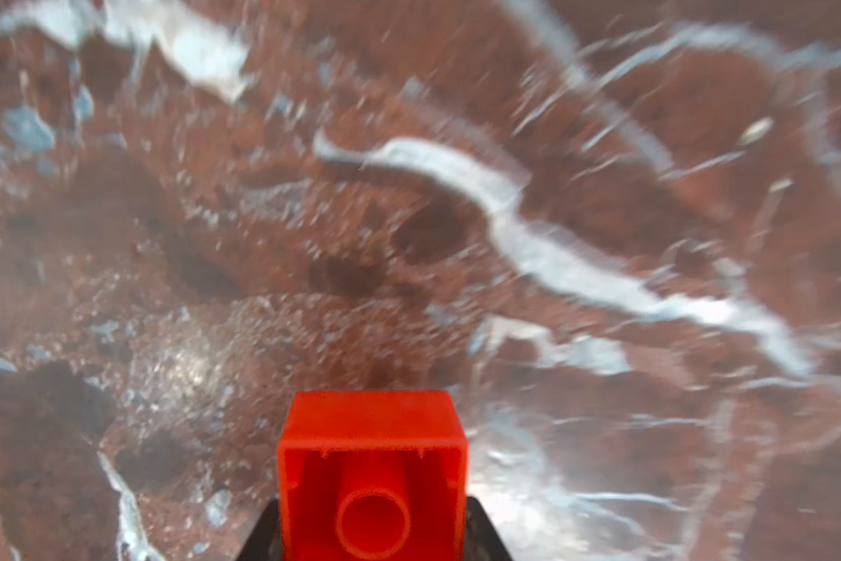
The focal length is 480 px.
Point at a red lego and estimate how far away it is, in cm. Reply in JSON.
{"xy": [372, 450], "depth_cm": 8.2}
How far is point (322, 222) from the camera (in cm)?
10.6
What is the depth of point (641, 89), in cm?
10.4
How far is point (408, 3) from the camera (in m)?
0.100
